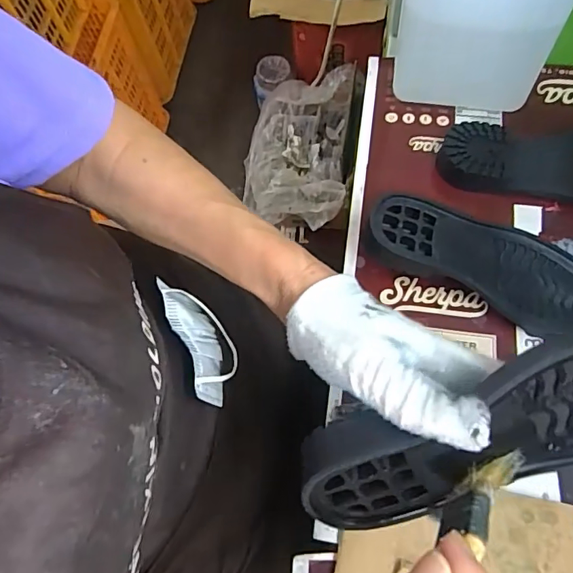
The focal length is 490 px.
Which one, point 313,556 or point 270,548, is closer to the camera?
point 313,556

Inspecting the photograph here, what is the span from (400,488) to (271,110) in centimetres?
112.7

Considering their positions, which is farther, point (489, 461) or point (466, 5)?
point (466, 5)

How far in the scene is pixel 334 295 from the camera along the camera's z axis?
0.821ft

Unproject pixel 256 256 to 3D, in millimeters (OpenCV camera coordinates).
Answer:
(-16, -17, 276)

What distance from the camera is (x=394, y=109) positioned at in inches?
19.24

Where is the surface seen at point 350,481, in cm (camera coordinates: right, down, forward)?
(3.0, 8.9, 22.0)

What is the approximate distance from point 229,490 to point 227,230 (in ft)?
0.681

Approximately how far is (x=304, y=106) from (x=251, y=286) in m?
1.004

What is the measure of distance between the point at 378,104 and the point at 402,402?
38.0 centimetres

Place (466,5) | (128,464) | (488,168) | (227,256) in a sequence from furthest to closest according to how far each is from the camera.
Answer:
(488,168), (466,5), (227,256), (128,464)

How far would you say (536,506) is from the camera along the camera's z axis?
1.076 ft

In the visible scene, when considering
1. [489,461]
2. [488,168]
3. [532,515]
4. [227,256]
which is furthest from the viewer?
[488,168]

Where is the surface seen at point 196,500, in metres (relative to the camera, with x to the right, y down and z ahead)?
(-0.063, 0.151, 0.345)

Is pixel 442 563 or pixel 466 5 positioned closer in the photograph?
pixel 442 563

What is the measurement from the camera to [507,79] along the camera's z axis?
43.8 centimetres

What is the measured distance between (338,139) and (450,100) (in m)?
0.821

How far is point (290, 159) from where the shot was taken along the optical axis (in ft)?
3.873

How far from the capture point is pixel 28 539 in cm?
16.4

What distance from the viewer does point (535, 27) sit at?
14.86 inches

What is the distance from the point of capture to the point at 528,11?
1.196ft

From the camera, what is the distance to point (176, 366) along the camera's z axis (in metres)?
0.338

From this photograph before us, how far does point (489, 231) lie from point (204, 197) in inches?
9.58
